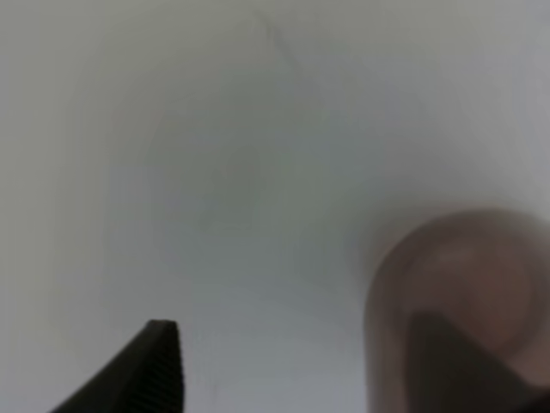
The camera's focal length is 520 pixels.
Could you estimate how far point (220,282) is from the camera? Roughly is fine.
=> 0.17 metres
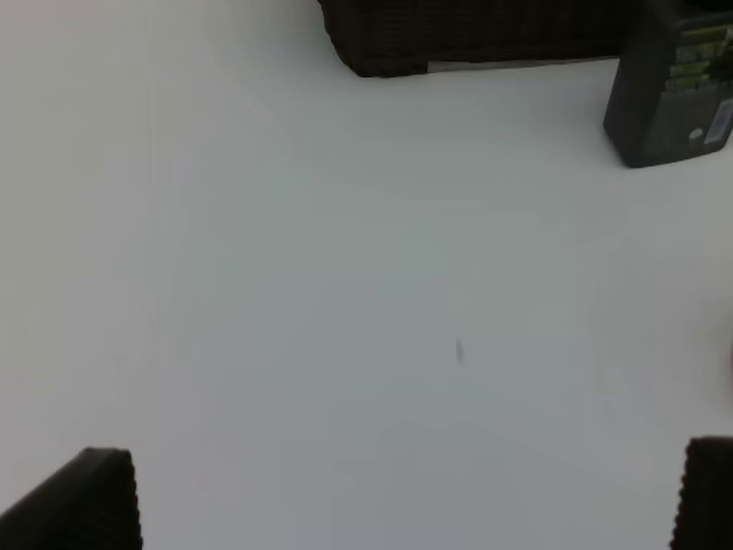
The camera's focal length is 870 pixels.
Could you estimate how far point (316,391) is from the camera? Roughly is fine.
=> 0.42 metres
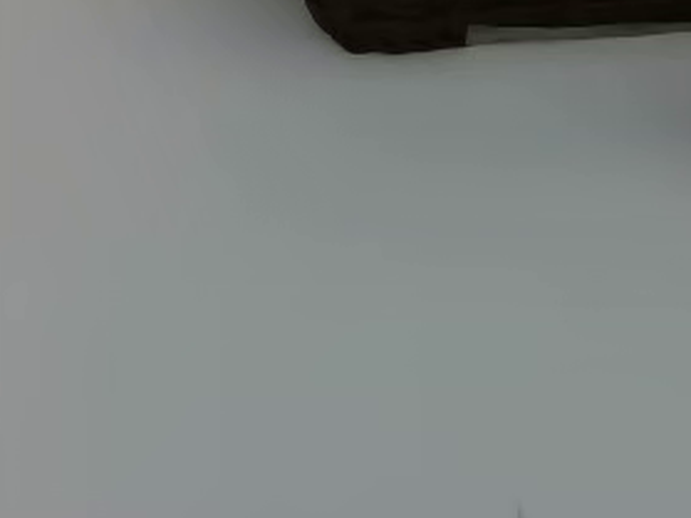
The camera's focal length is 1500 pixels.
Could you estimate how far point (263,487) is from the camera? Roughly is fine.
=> 0.44 metres
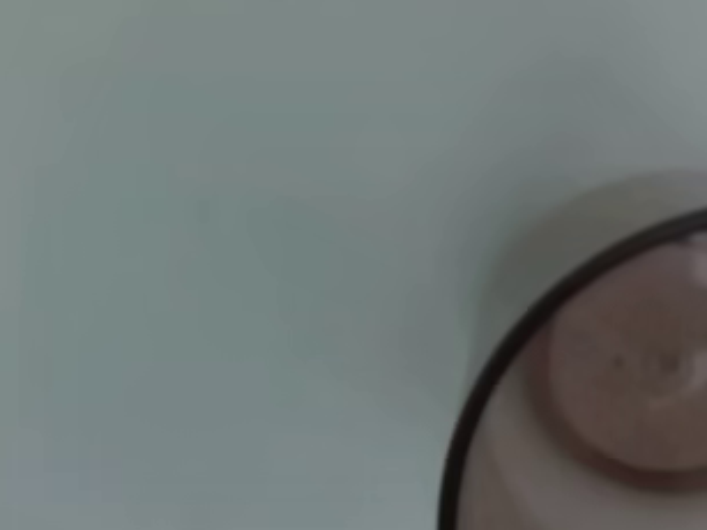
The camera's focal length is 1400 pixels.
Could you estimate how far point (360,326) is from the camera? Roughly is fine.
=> 0.24 metres
